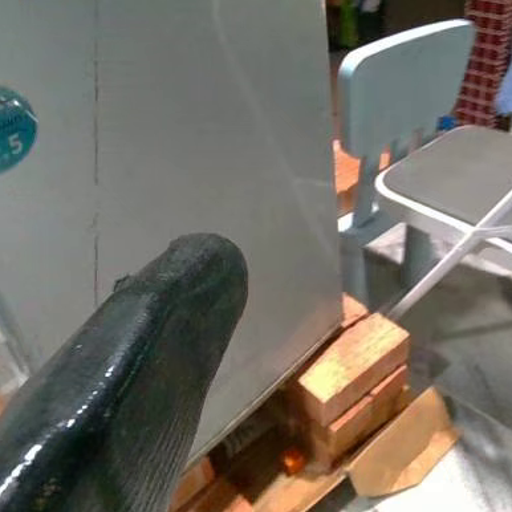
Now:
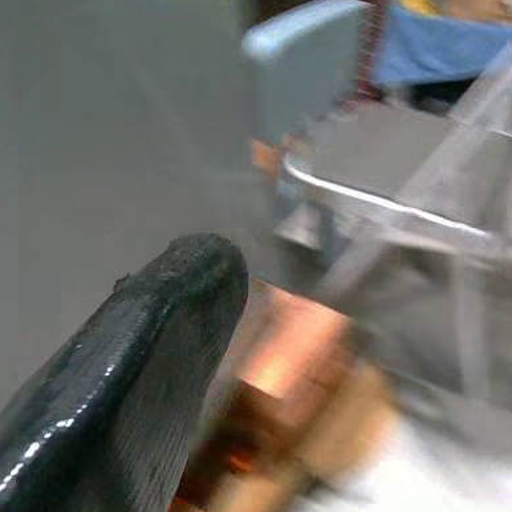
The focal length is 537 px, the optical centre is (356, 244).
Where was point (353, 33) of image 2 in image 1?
[462, 56]
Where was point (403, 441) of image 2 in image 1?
[457, 476]
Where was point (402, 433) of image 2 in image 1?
[457, 467]
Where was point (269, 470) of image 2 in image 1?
[317, 475]
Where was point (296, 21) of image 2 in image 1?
[397, 41]
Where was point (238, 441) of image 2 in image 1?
[295, 443]
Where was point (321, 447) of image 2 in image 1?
[369, 464]
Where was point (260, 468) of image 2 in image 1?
[309, 471]
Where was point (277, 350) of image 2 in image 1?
[339, 359]
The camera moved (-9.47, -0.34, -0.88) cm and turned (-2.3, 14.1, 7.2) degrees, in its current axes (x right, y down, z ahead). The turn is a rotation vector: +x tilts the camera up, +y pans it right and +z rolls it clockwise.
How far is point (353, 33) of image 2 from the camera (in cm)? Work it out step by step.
Match in image 1: (462, 56)
Lens distortion: small
With the camera's turn undone = (462, 56) rotated by (2.3, -14.1, -7.2) degrees = (304, 30)
Parallax in x = 304 - 353 = -49 px
Pixels from centre = 304 - 356 = -52 px
Depth = (focal length · move right - pixels from centre · move ahead) / parallax = (537 · (-9.47) - (-52) · (-0.88)) / (-49) = (-5085.39 - 45.76) / (-49) = -5131.15 / (-49) = 104.7 cm
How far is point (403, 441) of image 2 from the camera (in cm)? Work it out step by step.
Match in image 1: (457, 476)
Lens distortion: small
With the camera's turn undone = (457, 476) rotated by (2.3, -14.1, -7.2) degrees = (349, 440)
Parallax in x = 349 - 403 = -54 px
Pixels from centre = 349 - 356 = -7 px
Depth = (focal length · move right - pixels from centre · move ahead) / parallax = (537 · (-9.47) - (-7) · (-0.88)) / (-54) = (-5085.39 - 6.16) / (-54) = -5091.55 / (-54) = 94.3 cm
